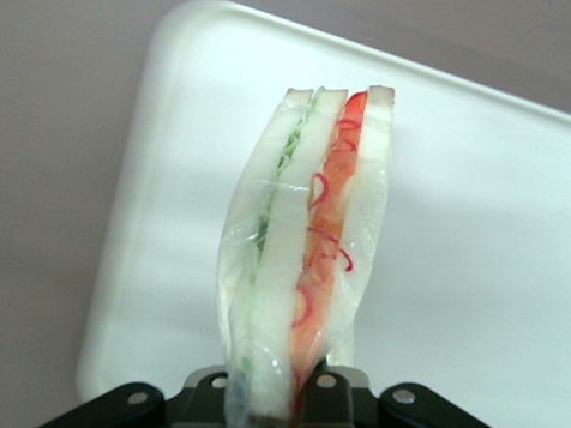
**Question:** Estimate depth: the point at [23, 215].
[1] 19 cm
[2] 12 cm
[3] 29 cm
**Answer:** [3]

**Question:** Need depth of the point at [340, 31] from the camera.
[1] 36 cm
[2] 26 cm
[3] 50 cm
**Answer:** [2]

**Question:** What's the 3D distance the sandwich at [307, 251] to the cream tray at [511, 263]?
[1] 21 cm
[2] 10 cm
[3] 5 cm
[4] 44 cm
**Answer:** [1]

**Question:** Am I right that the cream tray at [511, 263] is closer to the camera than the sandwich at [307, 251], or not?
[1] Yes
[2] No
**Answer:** [2]

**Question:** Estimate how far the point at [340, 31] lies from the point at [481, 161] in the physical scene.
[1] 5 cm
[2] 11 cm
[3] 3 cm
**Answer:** [2]

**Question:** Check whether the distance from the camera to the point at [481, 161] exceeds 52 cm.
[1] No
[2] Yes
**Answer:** [1]

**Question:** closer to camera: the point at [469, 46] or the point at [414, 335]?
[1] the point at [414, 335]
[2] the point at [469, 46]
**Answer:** [2]

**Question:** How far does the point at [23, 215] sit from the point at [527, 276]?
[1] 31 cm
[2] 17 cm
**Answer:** [1]

